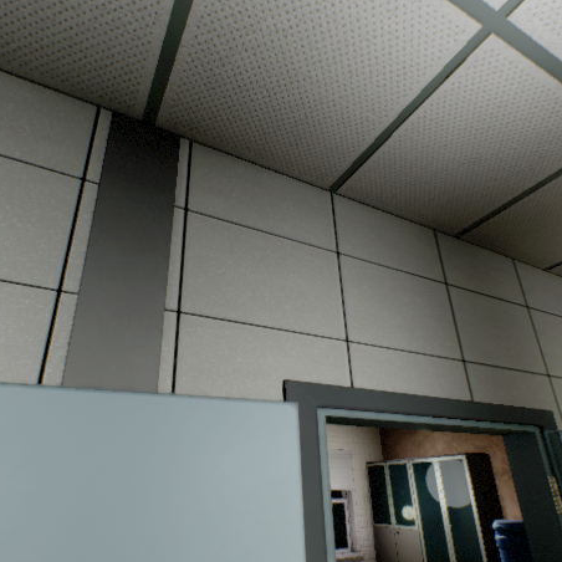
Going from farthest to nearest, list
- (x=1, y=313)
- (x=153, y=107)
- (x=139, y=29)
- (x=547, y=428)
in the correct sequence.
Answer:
(x=547, y=428), (x=153, y=107), (x=139, y=29), (x=1, y=313)

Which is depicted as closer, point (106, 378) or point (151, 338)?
point (106, 378)

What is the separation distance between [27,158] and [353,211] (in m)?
1.60

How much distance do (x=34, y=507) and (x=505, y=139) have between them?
235 centimetres

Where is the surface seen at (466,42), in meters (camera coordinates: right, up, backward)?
(0.69, 0.88, -1.61)

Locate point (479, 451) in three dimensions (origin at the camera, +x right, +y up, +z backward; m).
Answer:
(3.08, -2.68, -6.10)

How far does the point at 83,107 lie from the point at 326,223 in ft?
4.07

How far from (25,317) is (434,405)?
1.80 m

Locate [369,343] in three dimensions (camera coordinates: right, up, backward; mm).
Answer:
(433, -316, -1948)

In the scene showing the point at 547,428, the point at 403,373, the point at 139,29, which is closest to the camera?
the point at 139,29

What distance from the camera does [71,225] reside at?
1460 millimetres

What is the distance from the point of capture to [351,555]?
6428mm

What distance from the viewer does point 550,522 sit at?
6.90 ft

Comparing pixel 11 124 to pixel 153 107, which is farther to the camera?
pixel 153 107

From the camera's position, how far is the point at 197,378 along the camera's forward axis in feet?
4.71

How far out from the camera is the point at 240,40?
60.5 inches

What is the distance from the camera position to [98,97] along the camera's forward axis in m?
1.70

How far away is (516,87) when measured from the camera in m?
1.77

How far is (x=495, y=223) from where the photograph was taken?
260 cm

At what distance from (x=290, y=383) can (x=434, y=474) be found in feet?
18.6

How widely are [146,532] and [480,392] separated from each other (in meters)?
1.90

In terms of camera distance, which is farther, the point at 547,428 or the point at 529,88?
the point at 547,428

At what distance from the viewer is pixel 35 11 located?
1.41 m
